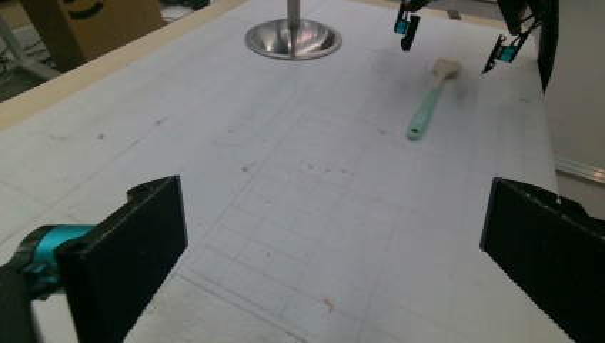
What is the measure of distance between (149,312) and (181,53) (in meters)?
0.360

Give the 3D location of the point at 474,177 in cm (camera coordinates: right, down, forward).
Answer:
(15.6, 0.6, 27.9)

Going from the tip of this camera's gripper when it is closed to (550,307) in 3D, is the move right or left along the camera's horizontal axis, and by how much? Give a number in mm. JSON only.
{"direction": "right", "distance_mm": 45}

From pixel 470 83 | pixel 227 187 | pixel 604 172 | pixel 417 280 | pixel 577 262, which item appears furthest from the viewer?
pixel 604 172

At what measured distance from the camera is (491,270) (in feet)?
0.709

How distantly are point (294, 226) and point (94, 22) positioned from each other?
5.221 feet

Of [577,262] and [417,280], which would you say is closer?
[577,262]

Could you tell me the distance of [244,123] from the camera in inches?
12.84

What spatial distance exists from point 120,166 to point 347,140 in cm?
21.4

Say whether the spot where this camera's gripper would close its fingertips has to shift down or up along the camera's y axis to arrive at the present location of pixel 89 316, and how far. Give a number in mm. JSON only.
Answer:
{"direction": "down", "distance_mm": 20}

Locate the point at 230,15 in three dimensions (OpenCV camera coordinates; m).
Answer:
(-0.127, -0.275, 0.543)

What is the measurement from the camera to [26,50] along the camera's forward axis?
1.596 metres

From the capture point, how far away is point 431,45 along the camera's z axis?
0.478 m

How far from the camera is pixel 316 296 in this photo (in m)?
0.200

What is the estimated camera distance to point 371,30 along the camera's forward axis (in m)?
0.510

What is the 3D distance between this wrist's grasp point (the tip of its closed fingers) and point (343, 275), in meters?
0.118

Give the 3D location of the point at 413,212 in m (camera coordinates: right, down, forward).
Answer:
(0.089, 0.033, 0.251)

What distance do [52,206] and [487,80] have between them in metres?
0.495

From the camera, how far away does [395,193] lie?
0.264 meters

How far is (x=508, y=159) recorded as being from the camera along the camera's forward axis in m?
0.299

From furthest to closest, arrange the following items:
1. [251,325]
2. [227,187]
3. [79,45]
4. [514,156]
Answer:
[79,45]
[514,156]
[227,187]
[251,325]

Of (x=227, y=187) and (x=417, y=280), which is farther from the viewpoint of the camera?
(x=227, y=187)

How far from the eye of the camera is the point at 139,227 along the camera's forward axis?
72mm

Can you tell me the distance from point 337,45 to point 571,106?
3.739 ft

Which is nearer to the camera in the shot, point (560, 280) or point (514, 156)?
point (560, 280)

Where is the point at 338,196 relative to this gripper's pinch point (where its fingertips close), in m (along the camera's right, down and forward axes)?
(0.021, 0.014, 0.147)

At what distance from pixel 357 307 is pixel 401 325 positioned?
0.028 meters
